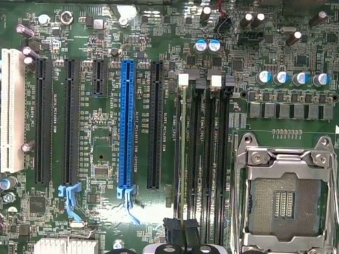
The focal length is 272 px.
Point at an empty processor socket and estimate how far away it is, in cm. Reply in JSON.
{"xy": [285, 196], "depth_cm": 19.6}
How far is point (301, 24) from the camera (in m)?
0.195
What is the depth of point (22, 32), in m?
0.188
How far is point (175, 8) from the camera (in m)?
0.196
